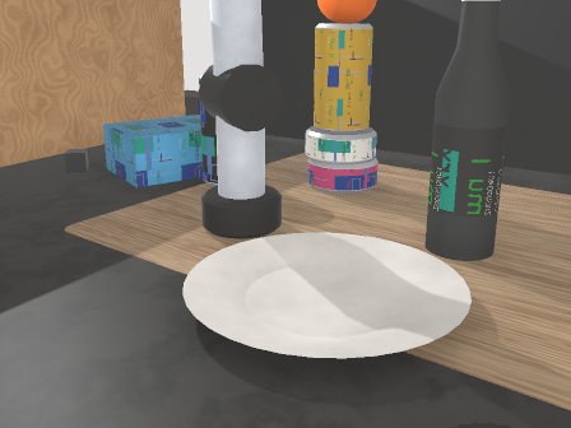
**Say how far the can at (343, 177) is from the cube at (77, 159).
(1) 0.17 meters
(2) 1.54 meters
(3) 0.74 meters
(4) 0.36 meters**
4

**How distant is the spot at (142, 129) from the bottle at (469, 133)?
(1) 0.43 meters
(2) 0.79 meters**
1

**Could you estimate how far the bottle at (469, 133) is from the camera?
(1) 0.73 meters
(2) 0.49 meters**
2

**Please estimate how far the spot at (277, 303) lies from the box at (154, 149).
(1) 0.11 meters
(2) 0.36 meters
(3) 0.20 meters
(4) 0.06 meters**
2

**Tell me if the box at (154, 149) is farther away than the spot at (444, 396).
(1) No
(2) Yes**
2

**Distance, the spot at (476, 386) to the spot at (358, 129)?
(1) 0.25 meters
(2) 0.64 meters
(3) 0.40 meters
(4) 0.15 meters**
3

